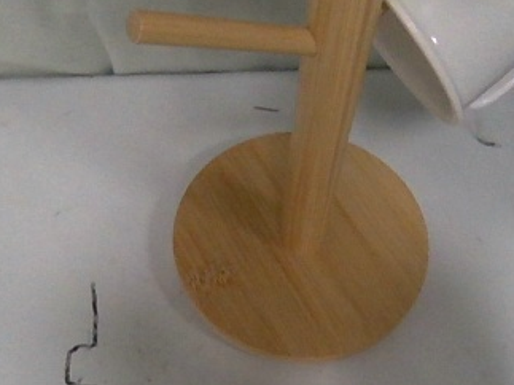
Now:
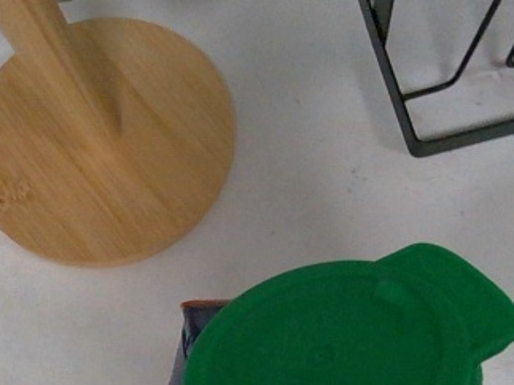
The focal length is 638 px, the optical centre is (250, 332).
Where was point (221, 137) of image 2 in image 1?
[417, 261]
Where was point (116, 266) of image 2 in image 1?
[304, 363]
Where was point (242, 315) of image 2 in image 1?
moved
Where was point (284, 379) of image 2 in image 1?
moved
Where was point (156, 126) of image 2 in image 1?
[357, 239]
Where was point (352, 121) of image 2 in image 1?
out of view
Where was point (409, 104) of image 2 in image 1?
out of view
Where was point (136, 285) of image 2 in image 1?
[316, 384]
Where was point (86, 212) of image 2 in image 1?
[283, 307]
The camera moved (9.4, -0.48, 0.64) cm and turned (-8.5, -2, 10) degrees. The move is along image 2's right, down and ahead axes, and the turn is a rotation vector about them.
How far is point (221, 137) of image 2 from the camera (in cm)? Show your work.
Match in image 1: (417, 261)
Lens distortion: small
Corrected for the turn = (417, 261) rotated by (8.5, 2, -10) degrees = (423, 131)
Shift in x = 423 − 221 = 202 px
Pixels from centre = 423 − 250 = 173 px
Depth = (focal length × move right − pixels from centre × move ahead) ÷ shift = (638 × 9.4 − 173 × 0.64) ÷ 202 = (5997.2 − 110.72) ÷ 202 = 5886.48 ÷ 202 = 29.1 cm
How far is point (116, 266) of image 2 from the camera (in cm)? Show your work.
Match in image 1: (304, 363)
Lens distortion: small
Corrected for the turn = (304, 363) rotated by (8.5, 2, -10) degrees = (323, 257)
Shift in x = 323 − 116 = 207 px
Pixels from centre = 323 − 250 = 73 px
Depth = (focal length × move right − pixels from centre × move ahead) ÷ shift = (638 × 9.4 − 73 × 0.64) ÷ 207 = (5997.2 − 46.72) ÷ 207 = 5950.48 ÷ 207 = 28.7 cm
